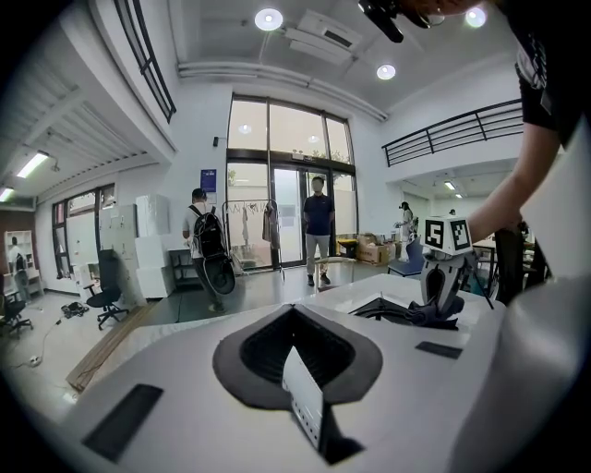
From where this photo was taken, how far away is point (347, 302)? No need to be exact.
Around 46cm

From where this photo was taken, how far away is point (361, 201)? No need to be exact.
Around 348cm

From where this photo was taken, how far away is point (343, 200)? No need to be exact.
Around 350cm

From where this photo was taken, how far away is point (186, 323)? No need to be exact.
Around 35cm

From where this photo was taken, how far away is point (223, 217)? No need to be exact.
Around 234cm

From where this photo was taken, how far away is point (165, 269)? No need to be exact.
Around 168cm

